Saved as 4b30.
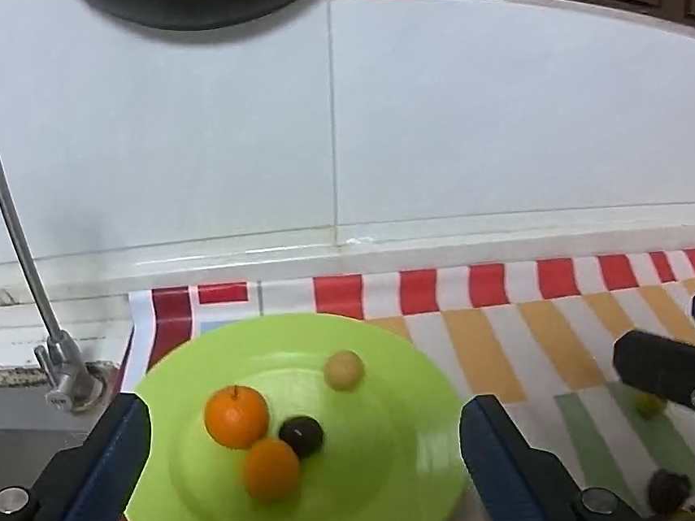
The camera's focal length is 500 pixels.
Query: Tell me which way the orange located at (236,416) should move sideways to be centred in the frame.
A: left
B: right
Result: B
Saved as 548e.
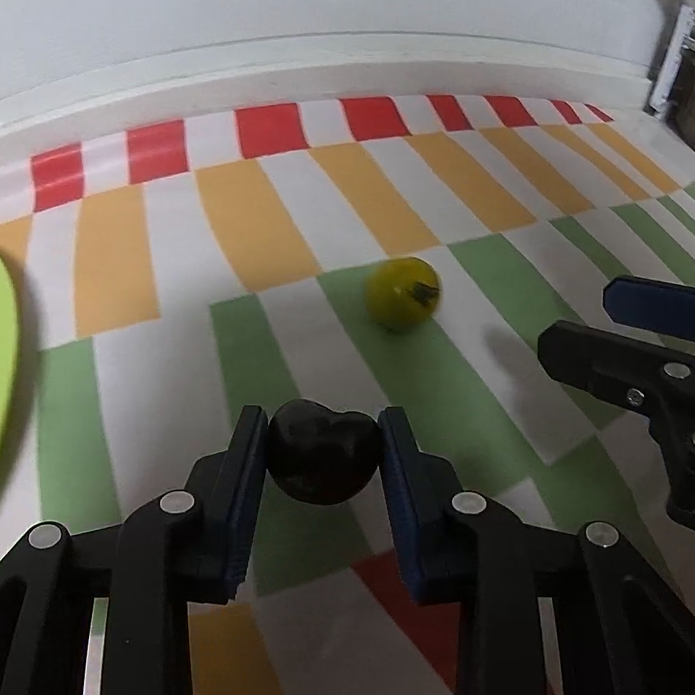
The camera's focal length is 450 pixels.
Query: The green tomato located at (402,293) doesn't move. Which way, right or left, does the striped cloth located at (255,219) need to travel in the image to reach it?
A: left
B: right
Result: B
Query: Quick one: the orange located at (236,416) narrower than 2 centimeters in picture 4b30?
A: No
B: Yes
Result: A
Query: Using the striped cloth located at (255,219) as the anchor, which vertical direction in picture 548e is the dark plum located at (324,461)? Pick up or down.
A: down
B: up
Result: A
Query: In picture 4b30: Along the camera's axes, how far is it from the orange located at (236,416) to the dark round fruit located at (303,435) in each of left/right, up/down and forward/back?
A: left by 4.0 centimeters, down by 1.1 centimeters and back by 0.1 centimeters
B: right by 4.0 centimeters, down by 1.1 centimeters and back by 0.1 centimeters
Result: B
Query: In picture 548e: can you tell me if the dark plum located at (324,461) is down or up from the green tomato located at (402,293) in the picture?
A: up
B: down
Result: B
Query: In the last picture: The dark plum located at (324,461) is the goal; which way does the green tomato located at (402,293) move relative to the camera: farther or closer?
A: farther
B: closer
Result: B
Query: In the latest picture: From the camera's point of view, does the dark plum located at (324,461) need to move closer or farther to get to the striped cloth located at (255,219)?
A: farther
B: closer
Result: A
